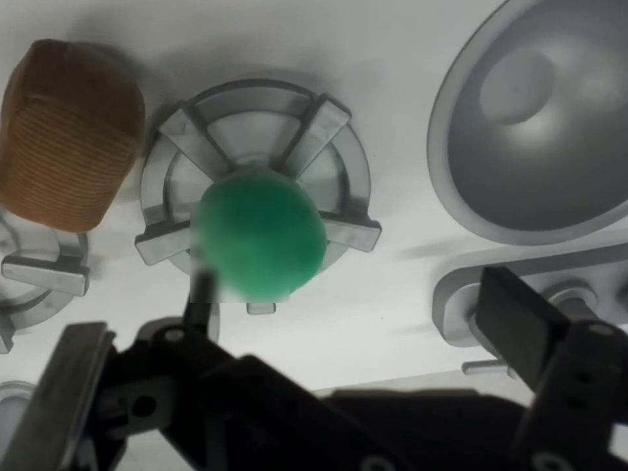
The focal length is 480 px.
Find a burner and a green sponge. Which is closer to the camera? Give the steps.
Burner: at (318, 134), depth ~ 24.2 cm
Green sponge: at (265, 236), depth ~ 19.7 cm
Depths: 19.7 < 24.2
Closer to the camera: green sponge
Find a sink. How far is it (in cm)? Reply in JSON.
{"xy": [507, 177], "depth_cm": 28.1}
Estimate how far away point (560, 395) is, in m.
0.09
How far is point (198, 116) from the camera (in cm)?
24.5
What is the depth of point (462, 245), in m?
0.30
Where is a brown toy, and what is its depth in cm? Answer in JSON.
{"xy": [68, 137], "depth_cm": 19.3}
